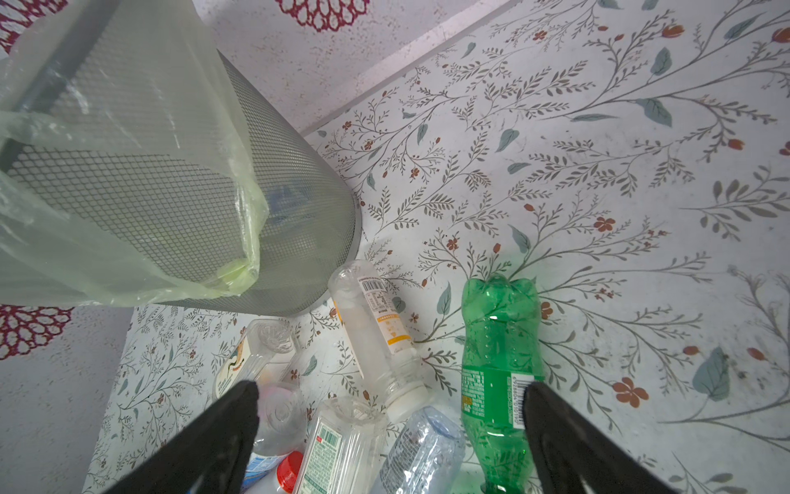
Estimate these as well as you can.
Once the picture is given a quarter turn to the left, is the white-capped bottle at column 379, row 338 positioned lower or higher than the green bottle at column 500, row 306? Answer: lower
Using column numbers that increase to the right, is the column of the green bottle at column 500, row 306 the bigger number compared with the white-capped bottle at column 379, row 338? Answer: yes
